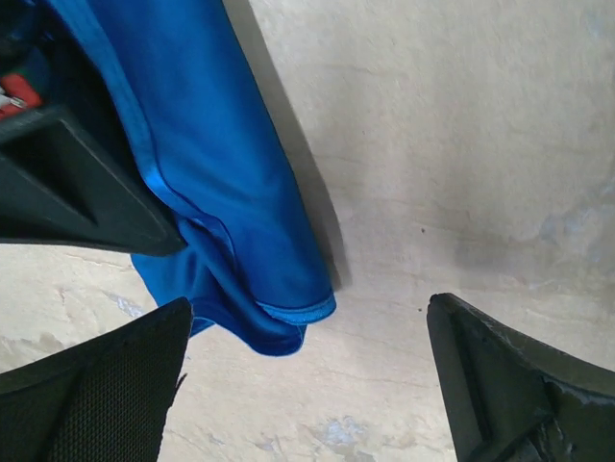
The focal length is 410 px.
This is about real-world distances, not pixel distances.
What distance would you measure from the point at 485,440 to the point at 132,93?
6.12 inches

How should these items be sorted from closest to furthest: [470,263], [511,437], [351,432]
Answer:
[511,437]
[470,263]
[351,432]

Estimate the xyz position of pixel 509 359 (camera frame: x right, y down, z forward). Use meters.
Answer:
(0.047, 0.030, 0.092)

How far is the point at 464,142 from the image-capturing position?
139mm

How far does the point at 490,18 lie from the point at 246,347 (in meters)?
0.184

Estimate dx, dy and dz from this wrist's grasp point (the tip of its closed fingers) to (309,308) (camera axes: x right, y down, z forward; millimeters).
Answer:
(-2, 5, 21)

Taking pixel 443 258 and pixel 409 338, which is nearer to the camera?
pixel 443 258

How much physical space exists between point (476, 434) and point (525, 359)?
0.130 feet

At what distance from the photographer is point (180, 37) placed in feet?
0.459

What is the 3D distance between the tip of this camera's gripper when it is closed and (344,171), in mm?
51

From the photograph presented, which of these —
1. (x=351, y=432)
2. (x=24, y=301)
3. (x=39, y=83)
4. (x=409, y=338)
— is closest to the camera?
(x=39, y=83)

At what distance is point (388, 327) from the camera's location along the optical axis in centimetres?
18.6

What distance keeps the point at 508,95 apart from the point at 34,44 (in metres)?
0.140

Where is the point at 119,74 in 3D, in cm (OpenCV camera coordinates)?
(-6.4, -5.3, 14.5)

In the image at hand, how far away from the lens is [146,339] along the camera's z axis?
117 mm

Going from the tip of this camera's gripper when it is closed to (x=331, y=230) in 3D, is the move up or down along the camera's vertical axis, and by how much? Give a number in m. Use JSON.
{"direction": "up", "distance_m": 0.027}

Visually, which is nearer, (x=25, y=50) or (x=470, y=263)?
(x=25, y=50)

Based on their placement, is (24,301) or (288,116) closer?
(288,116)

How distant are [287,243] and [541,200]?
94 millimetres

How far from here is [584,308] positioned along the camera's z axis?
153mm

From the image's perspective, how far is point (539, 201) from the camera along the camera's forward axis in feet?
0.460

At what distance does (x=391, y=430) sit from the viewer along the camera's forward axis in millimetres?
218

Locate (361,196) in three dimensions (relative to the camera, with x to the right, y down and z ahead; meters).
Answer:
(0.021, -0.013, 0.161)

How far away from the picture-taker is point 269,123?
0.506 ft

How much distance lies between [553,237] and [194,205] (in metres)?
0.135

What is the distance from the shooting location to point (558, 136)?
0.423 feet

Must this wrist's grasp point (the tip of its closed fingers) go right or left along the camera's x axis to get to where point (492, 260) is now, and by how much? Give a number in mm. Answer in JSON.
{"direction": "right", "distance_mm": 69}
